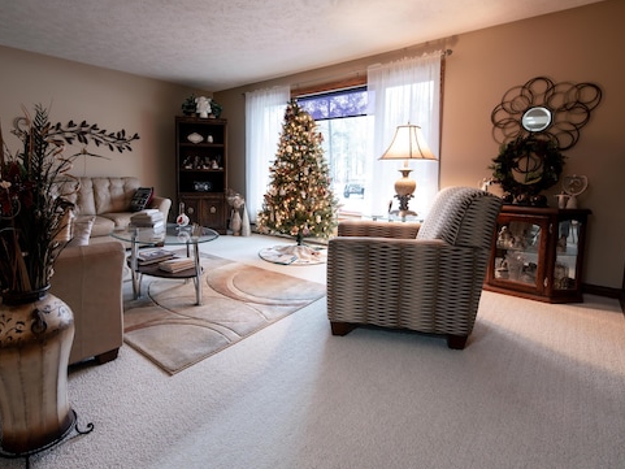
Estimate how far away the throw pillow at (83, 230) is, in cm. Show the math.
Edges: (86, 216), (78, 246)
Real size ≈ 19.6 cm
Apparent size = √((86 − 78)² + (246 − 216)²) = 31 px
Focal length ≈ 330 px
Distance = focal length × real size ÷ apparent size = 330 × 19.6 ÷ 31 = 208.6 cm
